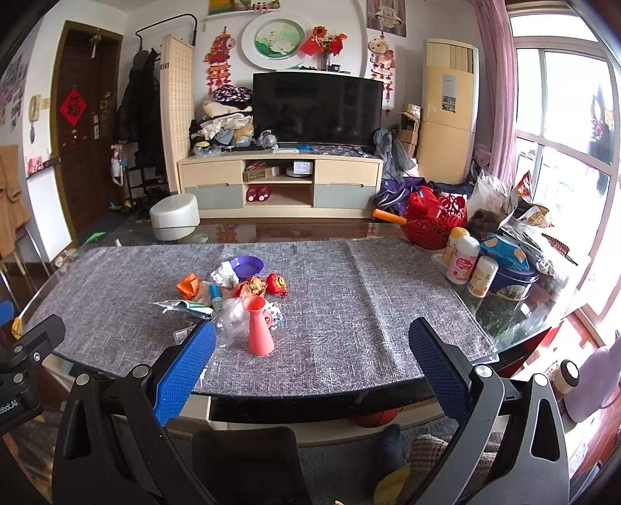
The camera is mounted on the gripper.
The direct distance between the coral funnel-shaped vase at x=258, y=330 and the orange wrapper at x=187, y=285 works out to 184 millimetres.
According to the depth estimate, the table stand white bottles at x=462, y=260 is 446 millimetres from the camera.
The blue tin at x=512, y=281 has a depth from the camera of 398 millimetres.
